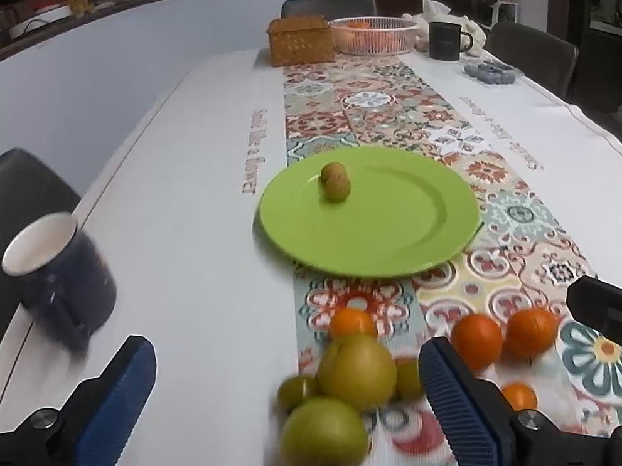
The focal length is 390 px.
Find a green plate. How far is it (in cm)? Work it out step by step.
Pixel: (408, 215)
Endpoints: (259, 211), (478, 211)
Size in pixels = 478 - 259 = 219 px
True size ≈ 21.6 cm
Depth = focal length * true size / size in pixels = 390 * 21.6 / 219 = 38.5 cm
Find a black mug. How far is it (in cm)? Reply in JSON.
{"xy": [66, 286], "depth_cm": 26.9}
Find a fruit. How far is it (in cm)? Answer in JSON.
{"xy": [324, 438], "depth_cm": 17.7}
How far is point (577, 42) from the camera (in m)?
1.379
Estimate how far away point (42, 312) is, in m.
0.246
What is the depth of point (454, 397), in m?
0.087
